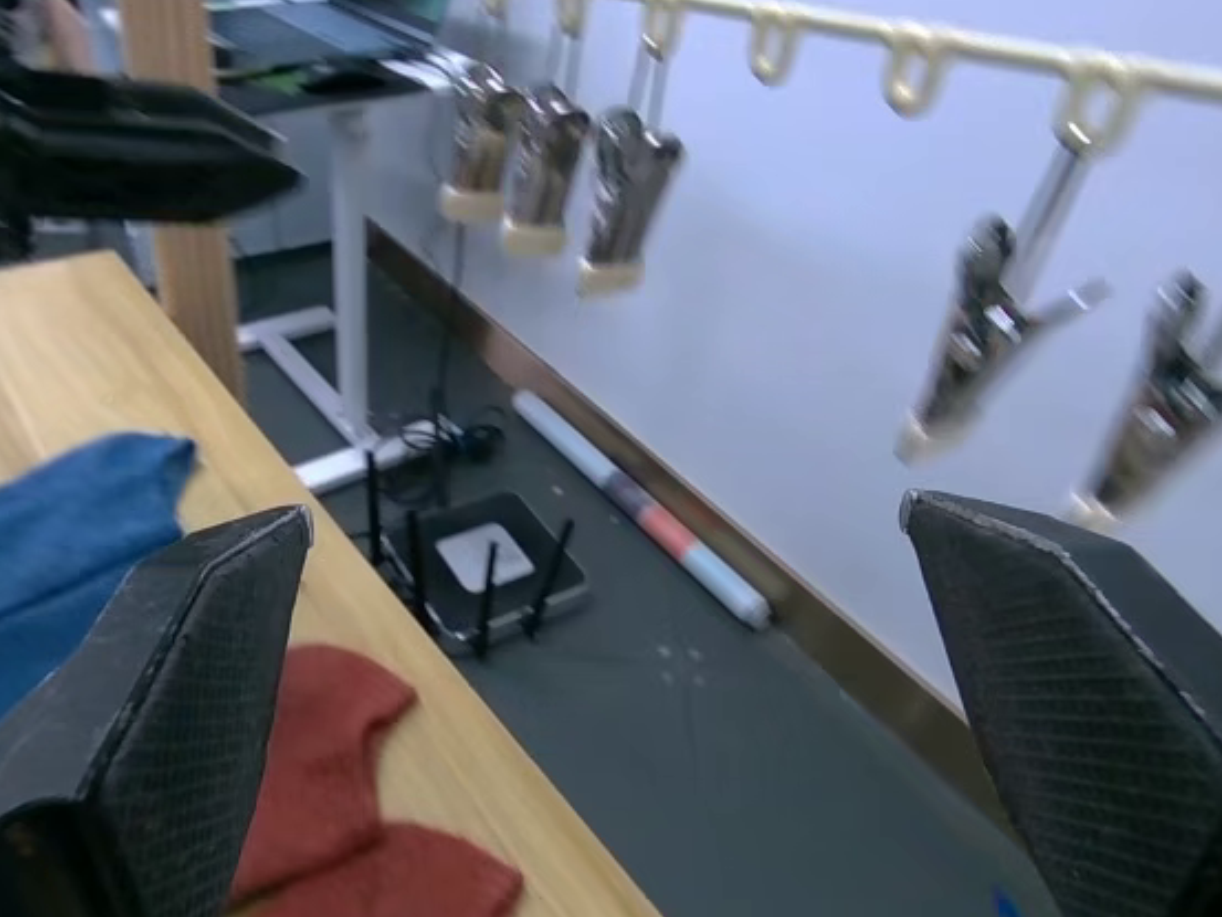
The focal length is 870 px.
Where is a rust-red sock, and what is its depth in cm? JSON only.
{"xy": [314, 814], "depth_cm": 29.4}
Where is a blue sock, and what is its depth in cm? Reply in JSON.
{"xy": [89, 511], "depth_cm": 39.8}
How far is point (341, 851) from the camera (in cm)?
28.7
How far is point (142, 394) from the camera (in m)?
0.472
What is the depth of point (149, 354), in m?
0.501
